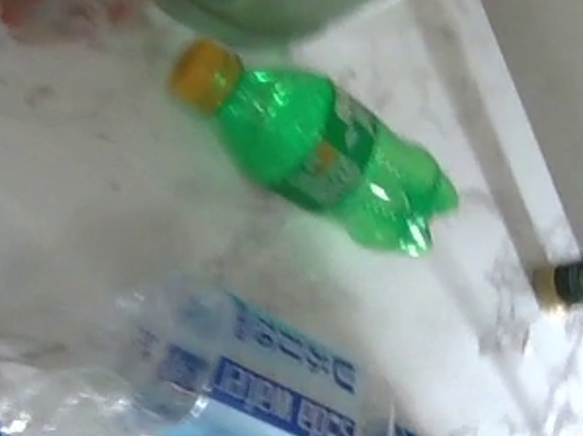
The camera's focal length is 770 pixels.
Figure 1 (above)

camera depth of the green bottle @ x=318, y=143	13.8 in
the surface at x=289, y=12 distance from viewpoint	15.0 in
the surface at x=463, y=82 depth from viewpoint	22.3 in
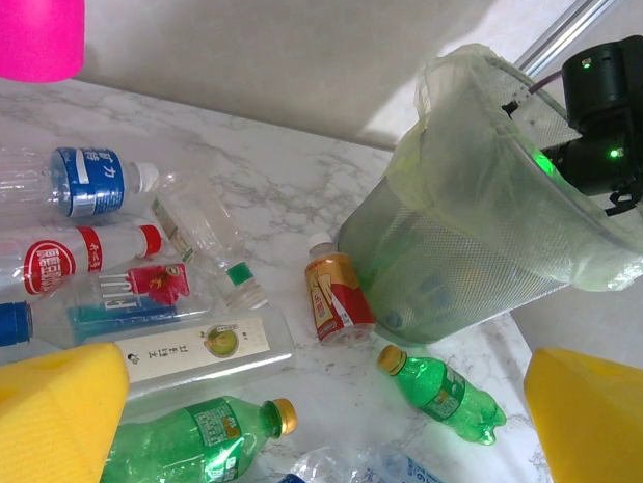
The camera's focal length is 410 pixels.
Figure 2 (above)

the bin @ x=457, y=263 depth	16.0 in
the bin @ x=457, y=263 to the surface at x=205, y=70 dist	16.8 in
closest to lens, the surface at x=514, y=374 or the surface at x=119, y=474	the surface at x=119, y=474
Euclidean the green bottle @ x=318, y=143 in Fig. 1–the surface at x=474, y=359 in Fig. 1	8.1 in
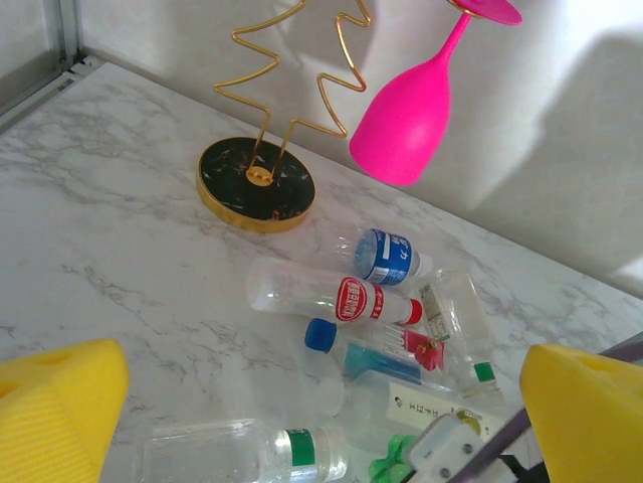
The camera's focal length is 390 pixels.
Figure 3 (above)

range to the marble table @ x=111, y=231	16.1 in
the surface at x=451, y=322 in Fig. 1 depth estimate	18.8 in
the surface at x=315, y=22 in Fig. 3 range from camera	19.7 in
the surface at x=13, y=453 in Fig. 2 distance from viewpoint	2.5 in
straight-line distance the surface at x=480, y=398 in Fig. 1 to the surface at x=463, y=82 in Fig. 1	9.0 in
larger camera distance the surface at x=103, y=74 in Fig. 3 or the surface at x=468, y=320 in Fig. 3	the surface at x=103, y=74 in Fig. 3
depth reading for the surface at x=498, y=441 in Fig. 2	20.8 in
